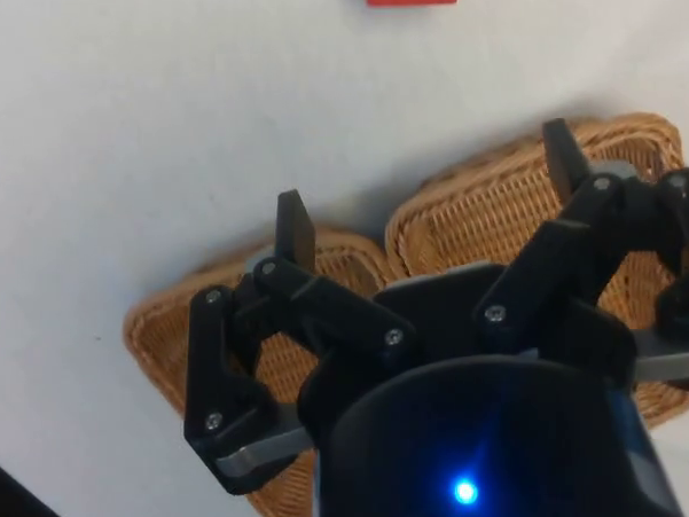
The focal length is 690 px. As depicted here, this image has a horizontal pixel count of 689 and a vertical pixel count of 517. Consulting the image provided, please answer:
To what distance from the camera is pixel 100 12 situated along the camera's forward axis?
421 mm

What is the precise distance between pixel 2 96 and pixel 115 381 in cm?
26.1

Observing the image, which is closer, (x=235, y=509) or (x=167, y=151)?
(x=167, y=151)

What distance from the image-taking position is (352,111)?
1.533ft

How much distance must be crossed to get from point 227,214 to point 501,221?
0.20 meters

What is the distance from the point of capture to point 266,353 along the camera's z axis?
58.2cm

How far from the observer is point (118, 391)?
612 mm

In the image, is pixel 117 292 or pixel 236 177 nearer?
pixel 236 177

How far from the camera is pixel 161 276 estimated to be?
0.54 m

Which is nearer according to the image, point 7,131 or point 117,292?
point 7,131

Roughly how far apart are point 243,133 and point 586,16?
0.23 m

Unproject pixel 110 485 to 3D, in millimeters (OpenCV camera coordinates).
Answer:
(-231, 224, 688)

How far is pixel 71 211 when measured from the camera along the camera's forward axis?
502 mm

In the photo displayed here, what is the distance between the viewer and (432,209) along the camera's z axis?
17.45 inches

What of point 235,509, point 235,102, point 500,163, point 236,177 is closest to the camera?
point 500,163

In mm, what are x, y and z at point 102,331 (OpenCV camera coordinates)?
(-198, 60, 570)

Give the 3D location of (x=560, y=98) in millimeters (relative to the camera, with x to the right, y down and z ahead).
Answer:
(143, -107, 469)

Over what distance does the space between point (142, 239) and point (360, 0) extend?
23.3 cm

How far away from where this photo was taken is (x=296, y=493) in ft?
2.14

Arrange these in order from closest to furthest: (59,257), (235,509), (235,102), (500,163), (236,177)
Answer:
(500,163) < (235,102) < (236,177) < (59,257) < (235,509)

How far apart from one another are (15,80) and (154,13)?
10.2cm

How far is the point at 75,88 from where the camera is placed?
1.471ft

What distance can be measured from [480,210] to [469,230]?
19mm
